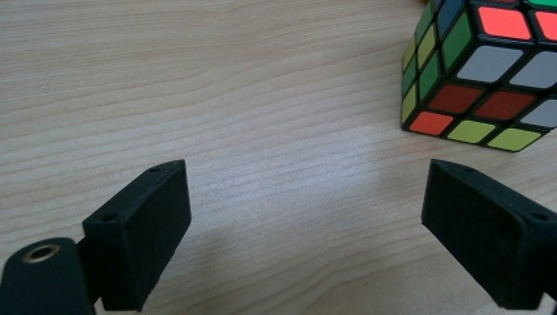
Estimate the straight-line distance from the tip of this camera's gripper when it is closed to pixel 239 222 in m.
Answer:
0.032

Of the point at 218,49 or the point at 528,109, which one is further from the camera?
the point at 218,49

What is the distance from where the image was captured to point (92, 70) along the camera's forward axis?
0.155 m

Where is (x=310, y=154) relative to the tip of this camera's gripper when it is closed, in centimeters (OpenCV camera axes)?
(0.5, -0.9, 2.1)

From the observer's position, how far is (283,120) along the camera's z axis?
14.3 cm

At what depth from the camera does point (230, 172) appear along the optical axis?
0.421 ft

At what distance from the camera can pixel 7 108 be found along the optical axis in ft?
0.462

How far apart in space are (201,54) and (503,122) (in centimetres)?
15.4

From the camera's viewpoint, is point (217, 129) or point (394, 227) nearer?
point (394, 227)

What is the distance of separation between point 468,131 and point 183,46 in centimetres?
15.7

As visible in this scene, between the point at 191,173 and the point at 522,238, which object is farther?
the point at 191,173

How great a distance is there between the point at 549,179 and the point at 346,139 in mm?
96

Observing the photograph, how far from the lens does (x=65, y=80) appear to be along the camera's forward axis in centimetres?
15.1

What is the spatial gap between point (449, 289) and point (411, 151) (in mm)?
61

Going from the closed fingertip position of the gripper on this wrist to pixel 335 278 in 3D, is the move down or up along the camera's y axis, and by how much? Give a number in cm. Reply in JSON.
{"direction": "down", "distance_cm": 3.9}

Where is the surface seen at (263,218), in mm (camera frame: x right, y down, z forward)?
(-6, 25, 119)

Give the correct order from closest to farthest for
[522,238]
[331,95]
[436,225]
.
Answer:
[522,238], [436,225], [331,95]

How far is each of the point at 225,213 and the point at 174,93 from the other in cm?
7.2

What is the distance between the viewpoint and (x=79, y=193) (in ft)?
0.397

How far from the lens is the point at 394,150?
13.7 centimetres

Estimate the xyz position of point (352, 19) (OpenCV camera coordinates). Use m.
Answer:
(0.048, -0.090, 0.183)

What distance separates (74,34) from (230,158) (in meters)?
0.128

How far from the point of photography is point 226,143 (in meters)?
0.136

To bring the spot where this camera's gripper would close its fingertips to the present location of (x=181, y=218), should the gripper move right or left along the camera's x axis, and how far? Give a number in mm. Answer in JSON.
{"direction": "left", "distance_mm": 39}

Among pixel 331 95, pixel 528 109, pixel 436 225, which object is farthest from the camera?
pixel 331 95

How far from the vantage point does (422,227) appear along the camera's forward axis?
119 mm

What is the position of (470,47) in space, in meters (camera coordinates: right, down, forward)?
(0.065, -0.037, 0.096)
